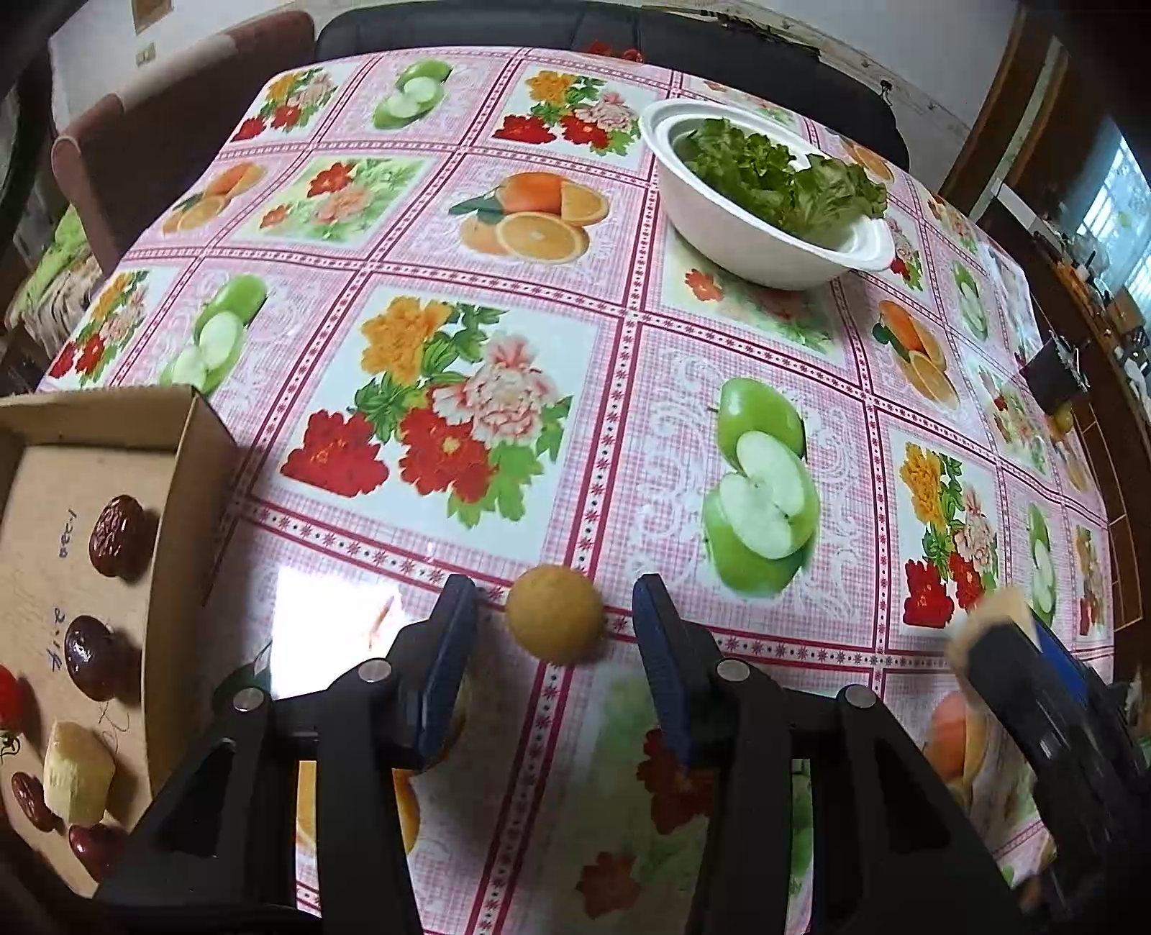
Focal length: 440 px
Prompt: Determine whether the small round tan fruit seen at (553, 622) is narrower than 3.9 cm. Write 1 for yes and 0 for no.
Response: 1

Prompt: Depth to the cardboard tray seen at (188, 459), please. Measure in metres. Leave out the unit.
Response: 0.101

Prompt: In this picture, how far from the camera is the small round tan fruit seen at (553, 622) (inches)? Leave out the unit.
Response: 4.2

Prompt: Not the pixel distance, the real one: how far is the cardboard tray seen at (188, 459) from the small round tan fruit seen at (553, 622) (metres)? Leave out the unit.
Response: 0.119

